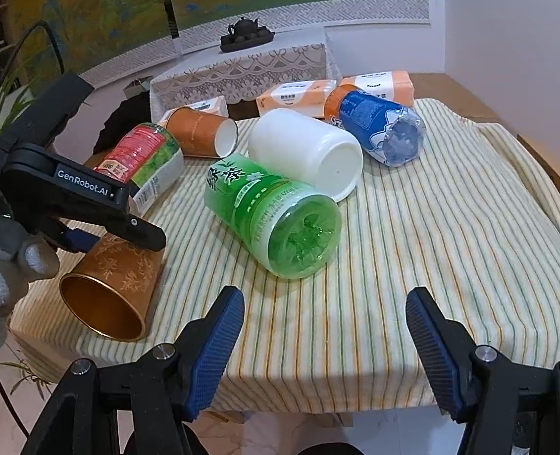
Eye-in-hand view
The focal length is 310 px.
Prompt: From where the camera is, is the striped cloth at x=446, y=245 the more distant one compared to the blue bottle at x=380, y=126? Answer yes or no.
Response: No

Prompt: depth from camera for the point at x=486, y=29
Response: 87.5 cm, roughly.

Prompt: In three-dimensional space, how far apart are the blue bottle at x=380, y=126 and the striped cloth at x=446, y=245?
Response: The distance is about 13.5 cm.

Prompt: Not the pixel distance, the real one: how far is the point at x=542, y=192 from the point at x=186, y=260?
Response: About 37.5 cm apart.

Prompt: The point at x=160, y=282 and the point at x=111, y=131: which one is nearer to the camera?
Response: The point at x=160, y=282.

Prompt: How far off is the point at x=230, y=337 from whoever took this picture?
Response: The camera is 10.3 cm from the point at x=230, y=337.

